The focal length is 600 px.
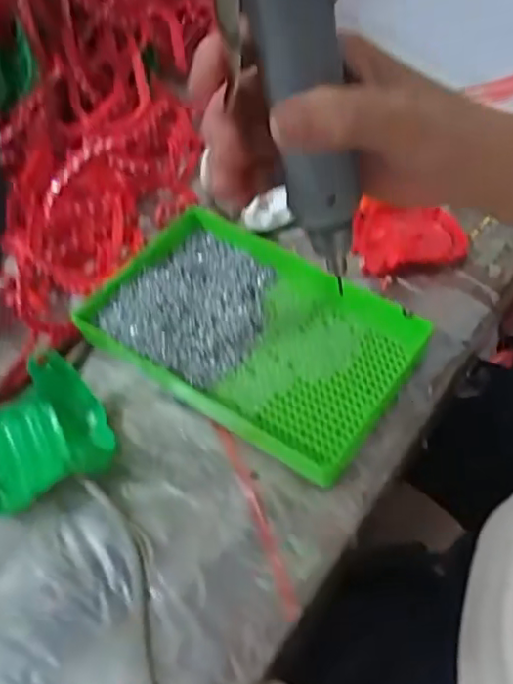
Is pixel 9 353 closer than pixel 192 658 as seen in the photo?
No

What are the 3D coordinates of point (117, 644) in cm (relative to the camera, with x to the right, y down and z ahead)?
(-8.4, 18.9, 38.4)

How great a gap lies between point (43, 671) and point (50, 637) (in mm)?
19

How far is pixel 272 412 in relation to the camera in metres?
0.446

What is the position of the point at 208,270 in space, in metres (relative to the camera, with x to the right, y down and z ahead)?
(-0.038, -0.059, 0.523)

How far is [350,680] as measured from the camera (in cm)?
54.3

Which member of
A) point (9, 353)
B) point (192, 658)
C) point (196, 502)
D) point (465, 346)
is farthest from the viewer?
point (9, 353)

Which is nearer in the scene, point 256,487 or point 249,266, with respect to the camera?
point 256,487

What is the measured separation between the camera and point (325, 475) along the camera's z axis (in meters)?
0.413

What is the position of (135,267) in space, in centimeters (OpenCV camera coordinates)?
(-9.7, -6.0, 52.0)

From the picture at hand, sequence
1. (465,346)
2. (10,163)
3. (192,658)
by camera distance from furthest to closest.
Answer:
(10,163) → (465,346) → (192,658)

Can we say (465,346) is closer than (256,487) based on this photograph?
No

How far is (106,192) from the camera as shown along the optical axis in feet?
2.002

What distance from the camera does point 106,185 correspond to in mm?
607

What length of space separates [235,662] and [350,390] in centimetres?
19.7

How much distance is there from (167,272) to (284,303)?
4.08 inches

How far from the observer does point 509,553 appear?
1.283ft

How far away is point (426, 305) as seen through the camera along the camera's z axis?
505mm

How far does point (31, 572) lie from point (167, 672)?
0.372ft

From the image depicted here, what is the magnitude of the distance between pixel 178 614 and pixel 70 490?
120 mm

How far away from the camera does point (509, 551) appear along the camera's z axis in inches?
15.45

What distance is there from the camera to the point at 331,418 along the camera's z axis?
43.8cm

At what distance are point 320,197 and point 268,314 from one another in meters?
0.235
